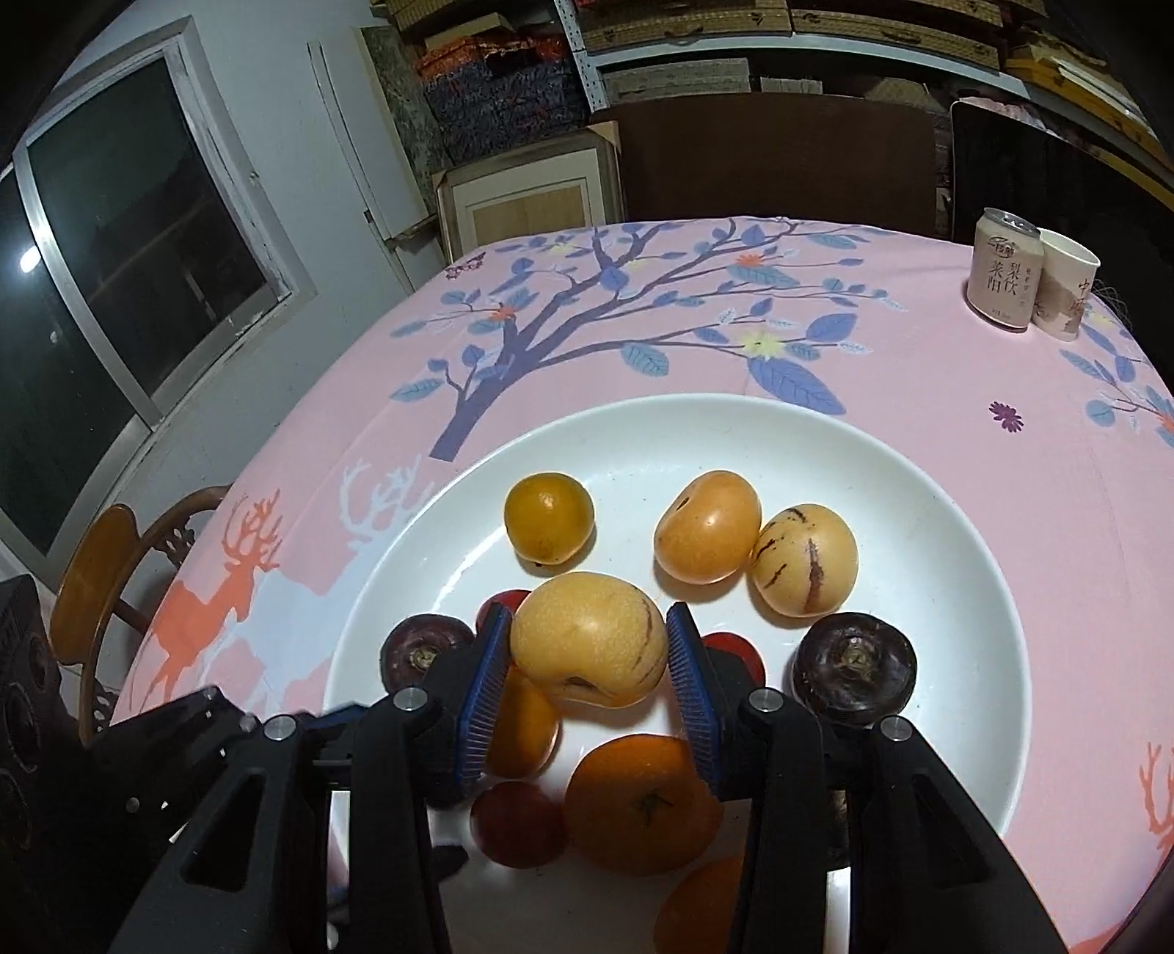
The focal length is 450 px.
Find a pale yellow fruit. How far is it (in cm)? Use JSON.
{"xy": [588, 637], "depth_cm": 10.5}
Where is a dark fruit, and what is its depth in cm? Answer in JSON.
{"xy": [853, 674], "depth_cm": 11.3}
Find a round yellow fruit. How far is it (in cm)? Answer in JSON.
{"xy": [805, 564], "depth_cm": 13.4}
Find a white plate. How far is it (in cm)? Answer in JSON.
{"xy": [931, 577], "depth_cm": 13.2}
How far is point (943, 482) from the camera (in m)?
0.17
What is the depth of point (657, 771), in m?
0.10
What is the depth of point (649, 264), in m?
0.39
